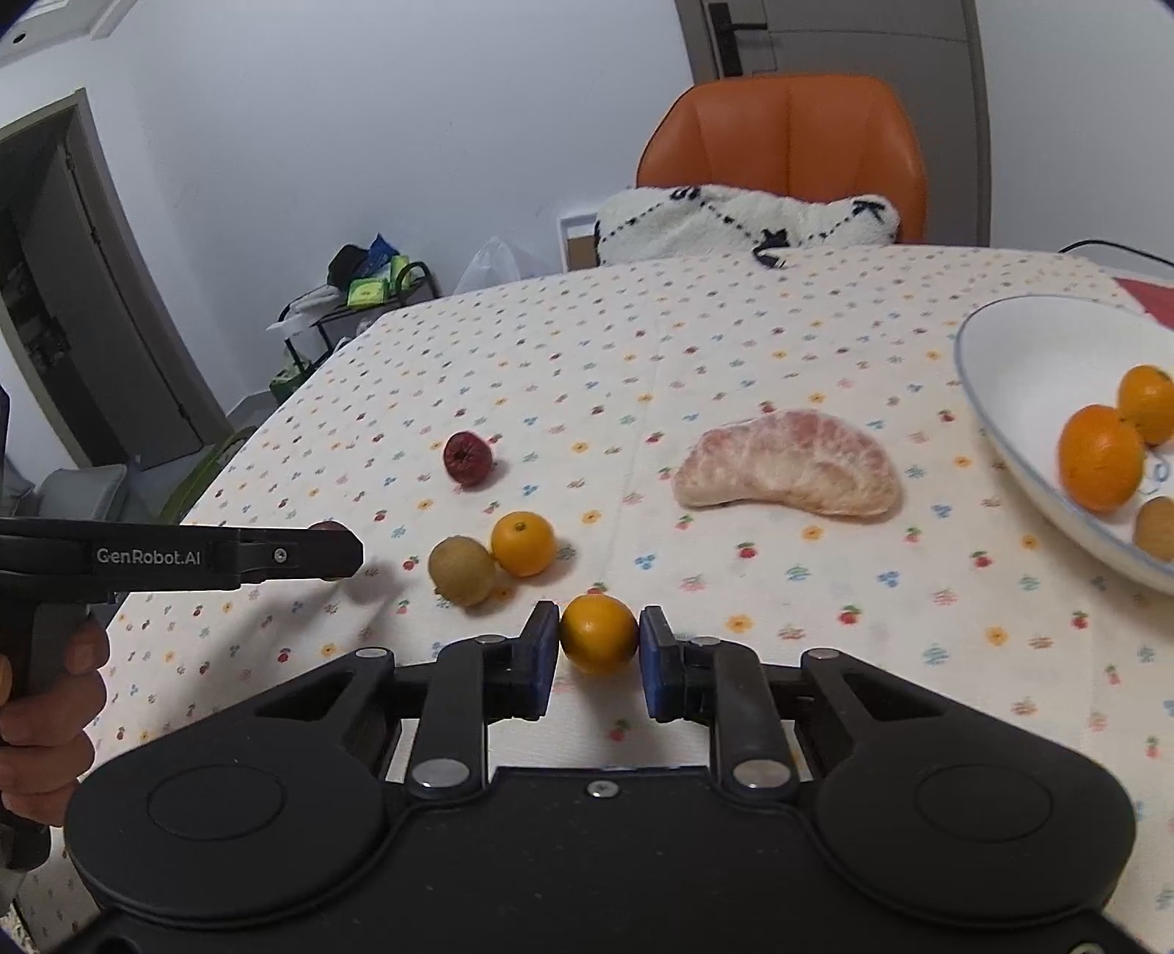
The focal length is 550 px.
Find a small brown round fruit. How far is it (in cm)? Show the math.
Location: (467, 455)
Endpoints: (448, 439), (486, 477)
Size in pixels = sqrt((486 - 448)^2 + (477 - 439)^2) = 54 px
Actual size ≈ 2.6 cm
Depth = focal length * actual size / size in pixels = 550 * 2.6 / 54 = 26.5 cm
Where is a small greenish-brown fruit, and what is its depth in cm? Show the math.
Location: (462, 571)
Endpoints: (436, 545), (487, 596)
Size in pixels = sqrt((487 - 436)^2 + (596 - 545)^2) = 72 px
Actual size ≈ 2.7 cm
Depth = focal length * actual size / size in pixels = 550 * 2.7 / 72 = 20.6 cm
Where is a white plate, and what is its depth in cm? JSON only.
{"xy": [1033, 359], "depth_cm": 21.1}
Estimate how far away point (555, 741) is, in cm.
15.5
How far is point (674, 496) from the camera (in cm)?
22.6
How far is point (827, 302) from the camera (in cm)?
33.3
